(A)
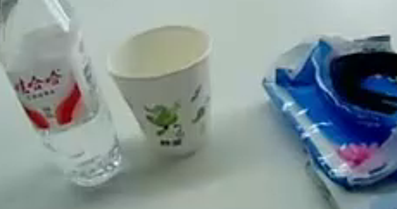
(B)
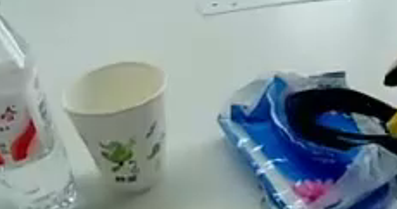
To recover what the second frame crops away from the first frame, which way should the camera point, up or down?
down

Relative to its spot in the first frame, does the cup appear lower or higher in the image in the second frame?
lower

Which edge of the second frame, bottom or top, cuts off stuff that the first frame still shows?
bottom

